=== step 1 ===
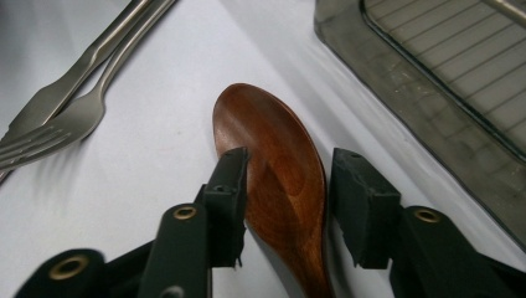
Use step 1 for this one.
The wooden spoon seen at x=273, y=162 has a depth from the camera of 9 centimeters.
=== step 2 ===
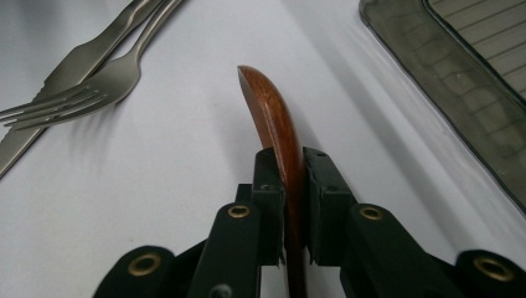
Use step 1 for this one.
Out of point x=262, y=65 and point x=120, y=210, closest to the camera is point x=120, y=210.
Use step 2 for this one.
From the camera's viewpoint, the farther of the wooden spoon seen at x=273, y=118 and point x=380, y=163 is point x=380, y=163.
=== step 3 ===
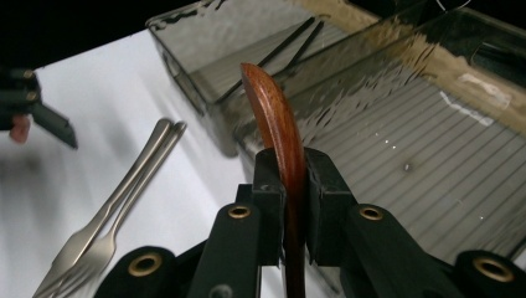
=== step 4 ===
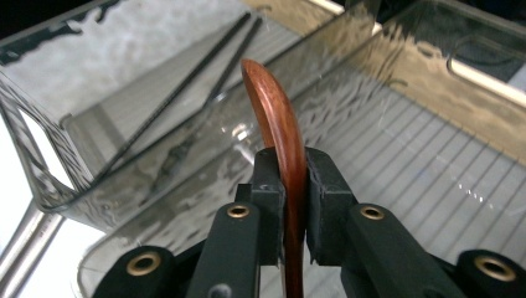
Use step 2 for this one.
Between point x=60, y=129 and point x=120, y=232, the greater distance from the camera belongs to point x=60, y=129.
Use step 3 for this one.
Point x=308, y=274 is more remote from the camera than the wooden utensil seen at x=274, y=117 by 12 centimeters.
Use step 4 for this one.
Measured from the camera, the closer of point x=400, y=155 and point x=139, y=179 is point x=139, y=179.
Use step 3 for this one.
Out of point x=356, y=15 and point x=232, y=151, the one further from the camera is point x=356, y=15.
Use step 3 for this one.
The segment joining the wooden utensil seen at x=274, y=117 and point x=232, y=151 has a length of 18 centimeters.
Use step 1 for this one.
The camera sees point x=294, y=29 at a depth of 15 centimeters.
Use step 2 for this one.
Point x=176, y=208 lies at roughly 11 centimeters from the camera.
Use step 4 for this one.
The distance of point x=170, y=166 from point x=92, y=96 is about 16 centimeters.
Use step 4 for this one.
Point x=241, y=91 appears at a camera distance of 15 centimeters.
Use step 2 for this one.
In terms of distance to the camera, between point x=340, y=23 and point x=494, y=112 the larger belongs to point x=340, y=23.
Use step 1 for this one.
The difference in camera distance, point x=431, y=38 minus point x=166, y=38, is -2 centimeters.
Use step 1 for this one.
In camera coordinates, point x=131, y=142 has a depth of 13 centimeters.
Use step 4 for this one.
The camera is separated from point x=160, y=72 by 27 centimeters.
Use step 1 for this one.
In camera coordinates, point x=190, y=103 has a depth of 14 centimeters.
